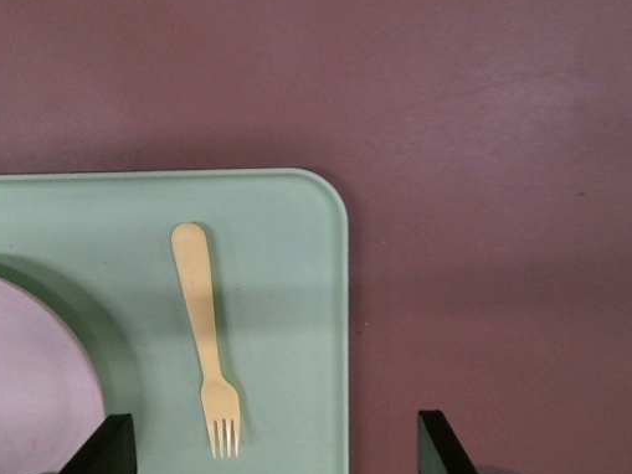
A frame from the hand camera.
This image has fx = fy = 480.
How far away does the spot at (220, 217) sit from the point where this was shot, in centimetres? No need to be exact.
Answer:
It's about 30 centimetres away.
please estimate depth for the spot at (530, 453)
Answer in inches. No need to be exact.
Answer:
Roughly 13 inches from the viewpoint.
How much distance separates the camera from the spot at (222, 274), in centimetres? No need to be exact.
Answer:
It's about 31 centimetres away.
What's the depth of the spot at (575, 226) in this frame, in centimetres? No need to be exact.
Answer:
It's 30 centimetres away.
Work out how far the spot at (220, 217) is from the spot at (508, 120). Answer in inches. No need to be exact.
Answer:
Best guess: 7 inches.
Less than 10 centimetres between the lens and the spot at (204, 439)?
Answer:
no
